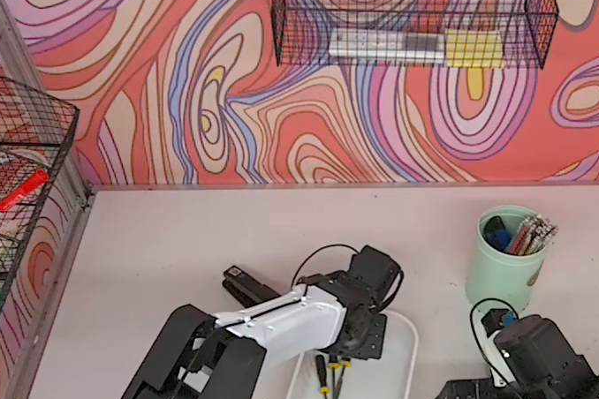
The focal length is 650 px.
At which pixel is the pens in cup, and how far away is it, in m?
(535, 230), 0.918 m
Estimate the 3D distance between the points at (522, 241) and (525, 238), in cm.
0.9
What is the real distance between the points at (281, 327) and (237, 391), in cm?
11.1
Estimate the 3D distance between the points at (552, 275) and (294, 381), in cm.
51.5
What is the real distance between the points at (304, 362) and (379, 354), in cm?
11.0
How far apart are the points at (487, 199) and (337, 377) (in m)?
0.474
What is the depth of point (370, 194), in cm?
123.2
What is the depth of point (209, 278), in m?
1.094
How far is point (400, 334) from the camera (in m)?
0.971
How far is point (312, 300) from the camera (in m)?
0.700
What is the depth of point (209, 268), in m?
1.102
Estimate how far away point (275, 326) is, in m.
0.618
